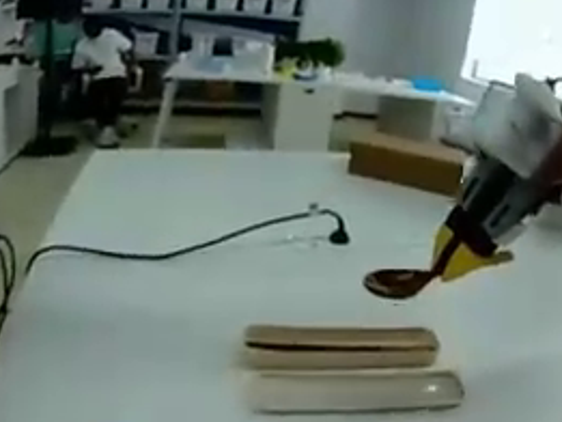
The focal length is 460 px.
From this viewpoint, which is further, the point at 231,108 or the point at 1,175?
the point at 231,108

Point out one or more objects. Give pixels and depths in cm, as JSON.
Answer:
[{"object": "cutlery case", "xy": [349, 356], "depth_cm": 50.0}, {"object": "table", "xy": [179, 343], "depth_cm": 52.8}]

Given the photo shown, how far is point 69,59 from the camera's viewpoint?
13.882 feet

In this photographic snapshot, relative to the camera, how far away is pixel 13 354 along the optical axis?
0.468 m

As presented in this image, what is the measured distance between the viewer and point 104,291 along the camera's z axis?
61.1 cm

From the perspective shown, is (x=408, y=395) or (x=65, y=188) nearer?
(x=408, y=395)

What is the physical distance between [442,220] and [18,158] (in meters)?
3.883

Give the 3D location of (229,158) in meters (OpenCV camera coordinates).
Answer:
(-0.144, -0.143, 1.243)

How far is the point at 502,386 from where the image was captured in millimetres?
473

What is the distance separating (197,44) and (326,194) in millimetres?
4966

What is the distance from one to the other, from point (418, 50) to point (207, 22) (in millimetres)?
2725

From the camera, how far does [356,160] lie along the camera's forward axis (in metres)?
1.192

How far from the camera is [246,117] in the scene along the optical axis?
5013 millimetres

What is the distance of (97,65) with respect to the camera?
166.50 inches

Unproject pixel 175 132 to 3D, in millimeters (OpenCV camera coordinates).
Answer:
(-1014, -737, 4211)

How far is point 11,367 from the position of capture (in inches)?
17.66

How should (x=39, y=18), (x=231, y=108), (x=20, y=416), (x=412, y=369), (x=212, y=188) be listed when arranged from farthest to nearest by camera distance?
1. (x=231, y=108)
2. (x=39, y=18)
3. (x=212, y=188)
4. (x=412, y=369)
5. (x=20, y=416)

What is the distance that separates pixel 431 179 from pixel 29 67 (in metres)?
4.176
